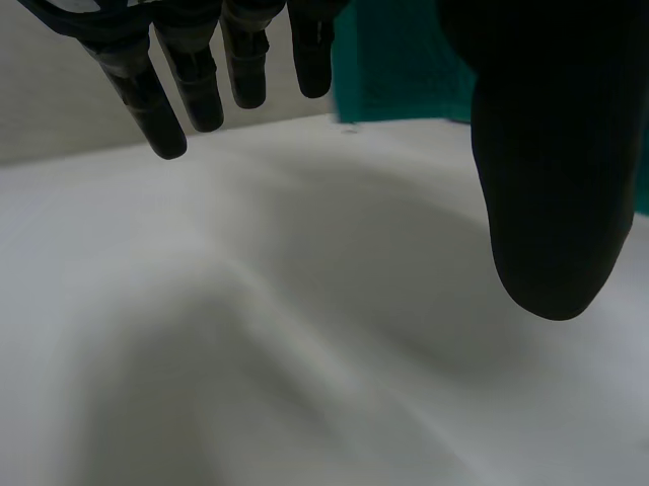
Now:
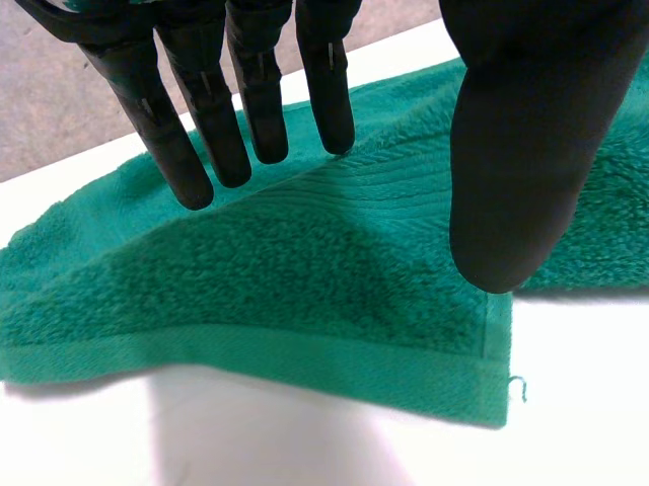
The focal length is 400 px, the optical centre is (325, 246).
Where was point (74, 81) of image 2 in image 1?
out of view
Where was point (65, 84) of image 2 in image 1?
out of view
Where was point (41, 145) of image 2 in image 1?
out of view
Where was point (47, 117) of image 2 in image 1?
out of view
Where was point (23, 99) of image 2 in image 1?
out of view
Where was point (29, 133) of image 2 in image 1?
out of view
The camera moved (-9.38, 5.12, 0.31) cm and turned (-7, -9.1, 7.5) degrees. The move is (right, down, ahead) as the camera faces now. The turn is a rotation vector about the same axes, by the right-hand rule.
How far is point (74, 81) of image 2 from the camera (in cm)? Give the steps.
In image 1: out of view, so can't triangulate
Depth ~ 51.7 cm
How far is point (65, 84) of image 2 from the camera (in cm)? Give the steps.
In image 1: out of view, so can't triangulate
Depth ~ 51.4 cm
